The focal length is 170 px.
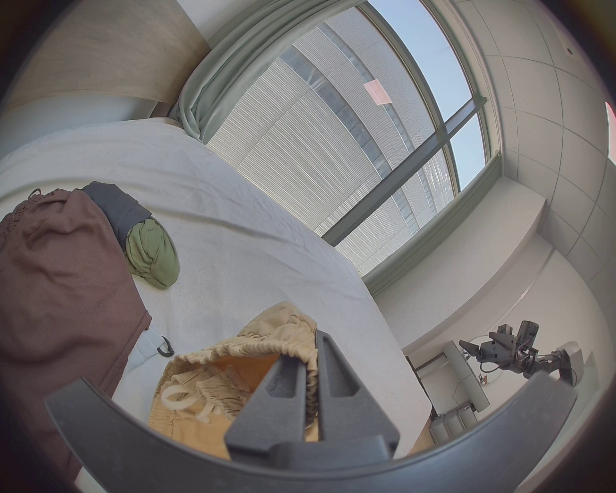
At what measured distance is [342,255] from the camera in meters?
1.60

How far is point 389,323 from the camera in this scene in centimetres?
180.0

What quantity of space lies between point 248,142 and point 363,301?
1.36 metres

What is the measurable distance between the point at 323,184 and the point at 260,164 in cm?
53.8

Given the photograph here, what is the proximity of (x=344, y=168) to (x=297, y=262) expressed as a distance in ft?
3.24

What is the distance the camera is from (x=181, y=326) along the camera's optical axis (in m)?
0.21

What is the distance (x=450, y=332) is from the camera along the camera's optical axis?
5.265 ft

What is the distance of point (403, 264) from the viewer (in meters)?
1.86

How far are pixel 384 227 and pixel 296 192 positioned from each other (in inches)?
39.13

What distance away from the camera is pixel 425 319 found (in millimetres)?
1549

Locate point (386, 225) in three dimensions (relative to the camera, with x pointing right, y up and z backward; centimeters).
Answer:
(84.8, 22.8, -164.9)

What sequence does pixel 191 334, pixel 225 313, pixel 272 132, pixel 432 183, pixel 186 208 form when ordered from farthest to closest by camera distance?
pixel 432 183
pixel 272 132
pixel 186 208
pixel 225 313
pixel 191 334

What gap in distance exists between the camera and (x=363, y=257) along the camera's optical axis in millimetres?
1830

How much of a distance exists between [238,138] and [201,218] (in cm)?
87.7

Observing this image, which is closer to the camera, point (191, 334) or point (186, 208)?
point (191, 334)

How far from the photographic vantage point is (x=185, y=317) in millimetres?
232

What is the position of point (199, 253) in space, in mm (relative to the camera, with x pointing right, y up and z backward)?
(-248, -16, -346)

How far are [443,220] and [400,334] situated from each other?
4.719ft

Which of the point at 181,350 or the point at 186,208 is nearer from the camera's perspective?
the point at 181,350

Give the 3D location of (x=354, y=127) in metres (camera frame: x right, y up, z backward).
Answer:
(0.377, 0.933, -1.104)

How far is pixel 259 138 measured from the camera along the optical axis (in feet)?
3.32

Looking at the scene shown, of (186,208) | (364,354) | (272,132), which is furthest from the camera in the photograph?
(272,132)

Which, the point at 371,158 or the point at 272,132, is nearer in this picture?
the point at 272,132
